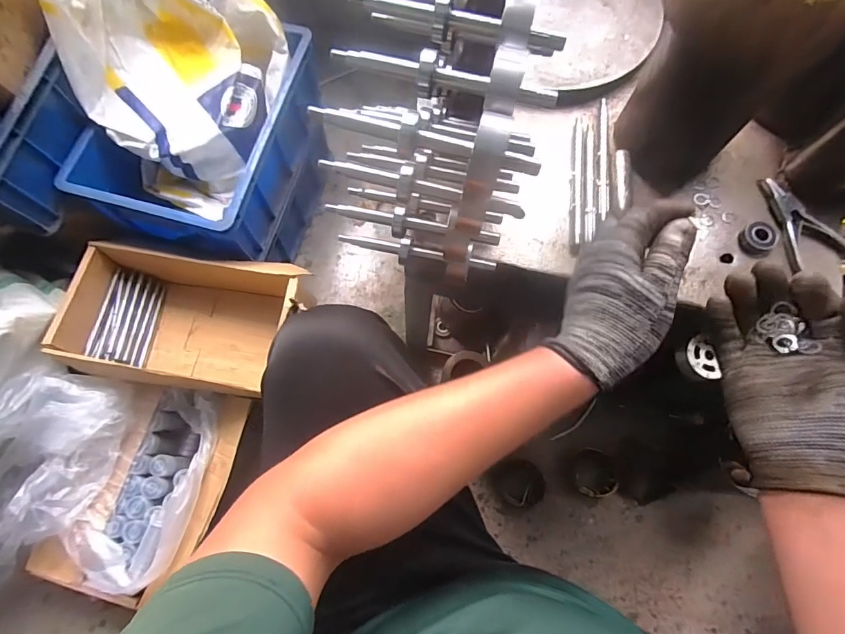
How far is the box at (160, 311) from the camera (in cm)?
76.7
